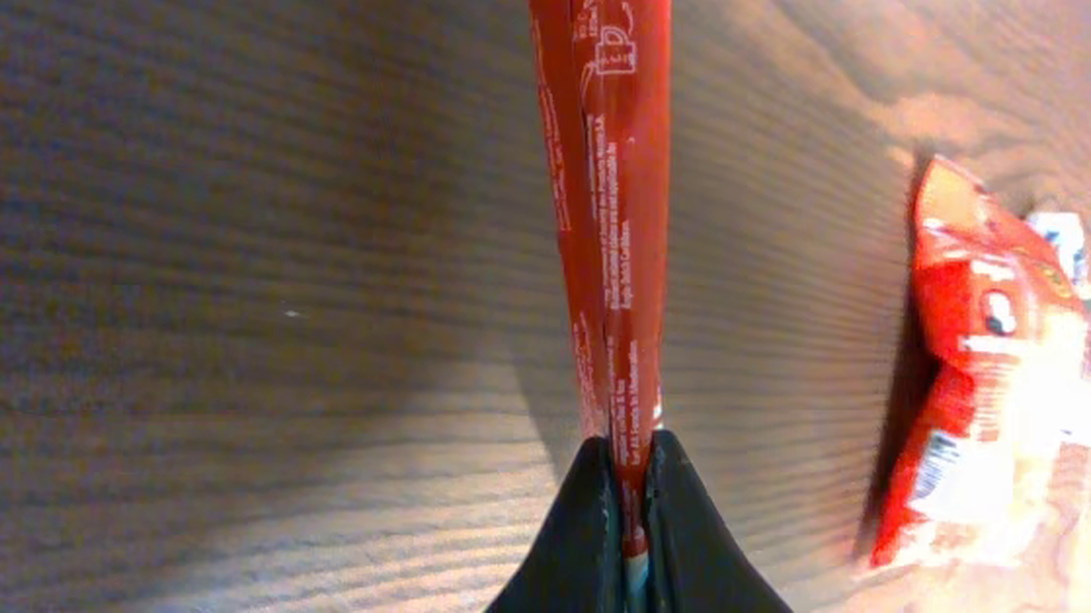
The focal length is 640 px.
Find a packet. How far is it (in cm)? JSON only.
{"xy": [998, 301], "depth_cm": 22.9}
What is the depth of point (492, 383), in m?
0.121
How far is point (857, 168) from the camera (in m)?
0.213
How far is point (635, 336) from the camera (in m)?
0.072
